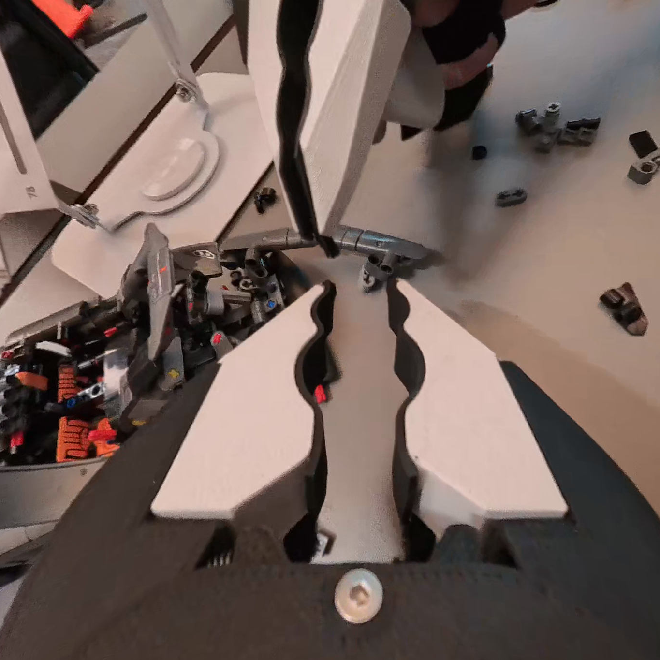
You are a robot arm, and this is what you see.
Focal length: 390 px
The small pin located at (329,249) — depth?
A) 131 mm
B) 61 mm
C) 28 mm
D) 13 mm
A) 131 mm
Please tell me the depth of pixel (284,325) as seen from the camera.
A) 72 mm
B) 165 mm
C) 48 mm
D) 109 mm
D) 109 mm
Tell me the distance from the viewpoint to the table located at (652,414).
A) 254 mm
B) 143 mm
B) 143 mm
So how far away from us is pixel (173,96) in this picture?
A) 384 mm
B) 965 mm
C) 609 mm
A) 384 mm
How far is pixel (234,396) from the table located at (652,414)?
A) 158 mm
B) 107 mm
C) 72 mm
D) 49 mm
A) 158 mm
Of pixel (234,396) and pixel (72,86), is the latter farther from the camera?
A) Yes
B) No
A) Yes
In this image, is pixel (262,257) over 500 mm away from the camera?
A) Yes
B) No
B) No
If I'm looking through this camera, how far away is pixel (147,26)?
A) 1051 mm
B) 494 mm
C) 2237 mm
B) 494 mm
